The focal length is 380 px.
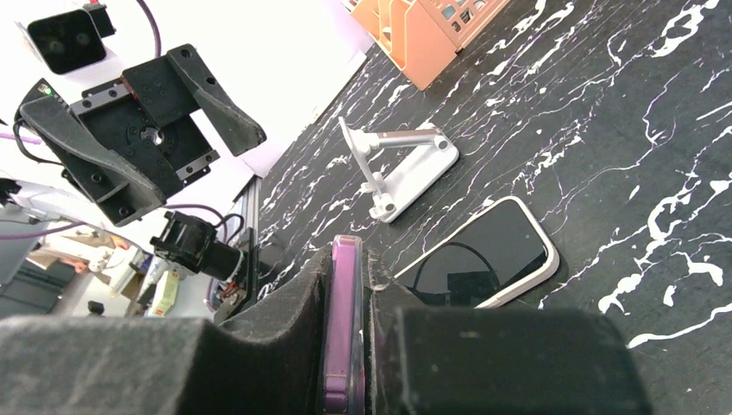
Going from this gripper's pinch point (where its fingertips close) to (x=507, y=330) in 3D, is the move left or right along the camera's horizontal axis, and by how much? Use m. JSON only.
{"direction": "right", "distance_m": 0.021}

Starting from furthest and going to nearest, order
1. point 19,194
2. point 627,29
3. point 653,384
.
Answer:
1. point 19,194
2. point 627,29
3. point 653,384

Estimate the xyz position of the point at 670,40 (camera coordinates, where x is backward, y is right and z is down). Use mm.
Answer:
(-268, 220, -124)

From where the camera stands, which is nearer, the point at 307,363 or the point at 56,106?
the point at 307,363

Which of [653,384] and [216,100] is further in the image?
[216,100]

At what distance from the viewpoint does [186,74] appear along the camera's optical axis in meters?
0.306

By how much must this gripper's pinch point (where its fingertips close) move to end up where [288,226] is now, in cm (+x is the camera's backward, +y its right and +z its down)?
(-46.5, -12.0, 0.7)

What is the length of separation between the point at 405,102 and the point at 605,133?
0.984ft

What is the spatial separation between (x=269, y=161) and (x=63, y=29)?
62.4cm

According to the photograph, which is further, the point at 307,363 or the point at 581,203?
the point at 581,203

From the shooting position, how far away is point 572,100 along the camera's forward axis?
0.307m

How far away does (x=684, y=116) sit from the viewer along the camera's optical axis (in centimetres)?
23.4

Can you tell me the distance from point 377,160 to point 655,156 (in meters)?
0.317

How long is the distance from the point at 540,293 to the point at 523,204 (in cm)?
6.8

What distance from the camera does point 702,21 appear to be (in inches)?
10.16

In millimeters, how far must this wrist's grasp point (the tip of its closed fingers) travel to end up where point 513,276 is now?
153

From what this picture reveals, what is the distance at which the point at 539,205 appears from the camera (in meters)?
0.281

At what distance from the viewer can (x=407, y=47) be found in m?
0.468

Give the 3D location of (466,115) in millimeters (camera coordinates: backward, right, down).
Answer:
(-406, 108, -104)

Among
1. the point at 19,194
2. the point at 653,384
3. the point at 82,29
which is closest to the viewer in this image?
the point at 653,384

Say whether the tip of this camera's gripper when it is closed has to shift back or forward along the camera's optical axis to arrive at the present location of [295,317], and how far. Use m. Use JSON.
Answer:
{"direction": "back", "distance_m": 0.073}

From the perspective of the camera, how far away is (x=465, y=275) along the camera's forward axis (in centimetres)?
28.6

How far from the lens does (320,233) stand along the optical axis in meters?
0.519

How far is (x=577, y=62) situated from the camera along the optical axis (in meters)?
0.325

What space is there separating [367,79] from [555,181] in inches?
18.88

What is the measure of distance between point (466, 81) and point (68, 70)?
382 mm

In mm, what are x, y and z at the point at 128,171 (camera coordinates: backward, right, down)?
(-243, -156, -26)
